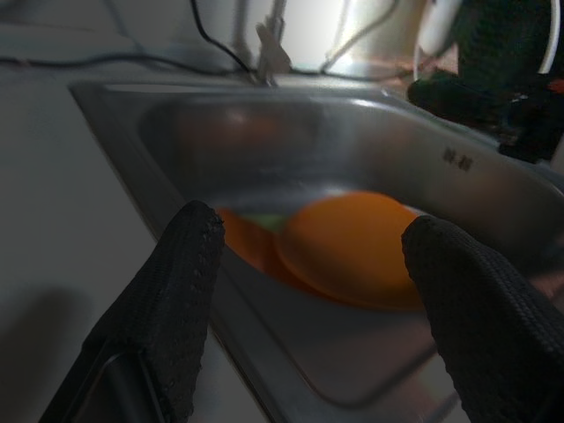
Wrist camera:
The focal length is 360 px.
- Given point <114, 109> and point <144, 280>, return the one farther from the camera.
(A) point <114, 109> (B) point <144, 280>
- A
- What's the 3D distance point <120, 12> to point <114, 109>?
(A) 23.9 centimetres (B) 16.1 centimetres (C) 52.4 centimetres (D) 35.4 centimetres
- B
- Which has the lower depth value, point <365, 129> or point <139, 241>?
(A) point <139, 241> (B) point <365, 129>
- A
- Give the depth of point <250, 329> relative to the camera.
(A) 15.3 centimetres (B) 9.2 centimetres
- A
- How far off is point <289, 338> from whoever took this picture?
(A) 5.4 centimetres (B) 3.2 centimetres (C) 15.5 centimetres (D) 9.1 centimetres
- C
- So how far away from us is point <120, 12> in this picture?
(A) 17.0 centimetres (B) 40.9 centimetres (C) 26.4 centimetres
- B
